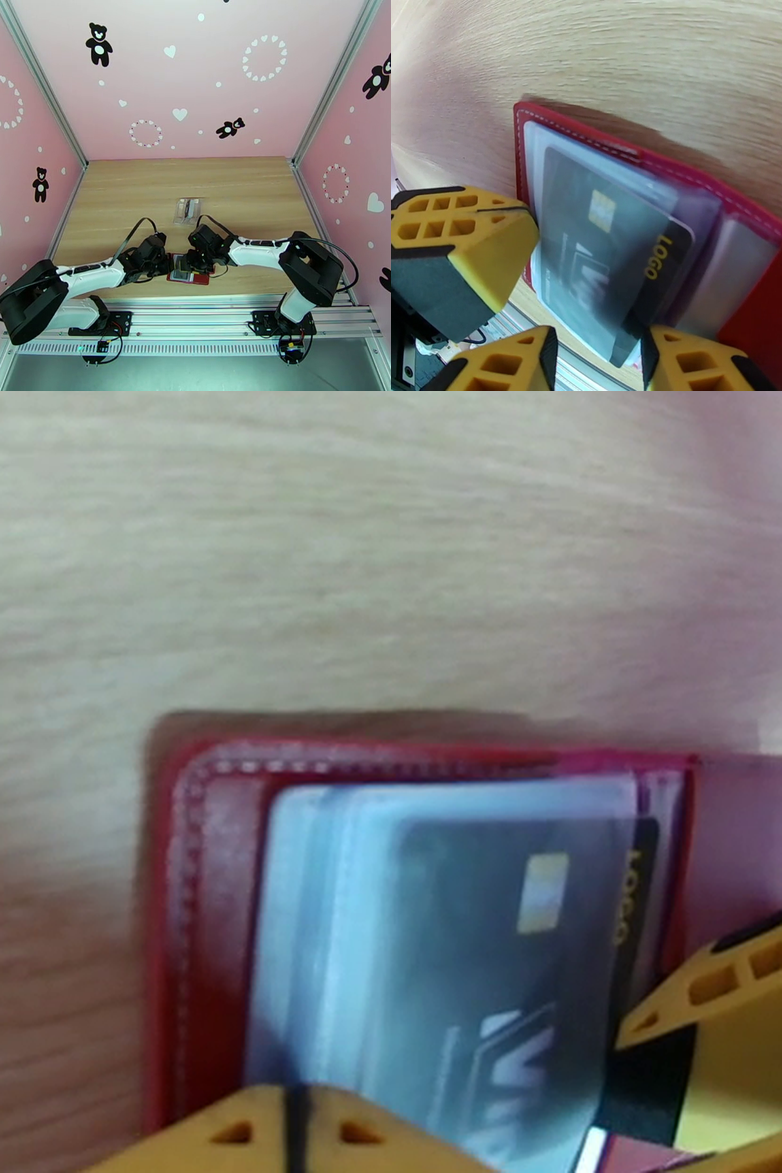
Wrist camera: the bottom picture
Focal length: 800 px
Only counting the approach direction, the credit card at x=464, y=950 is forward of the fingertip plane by 19 mm.
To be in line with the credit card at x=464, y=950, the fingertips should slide 22 mm to the right.
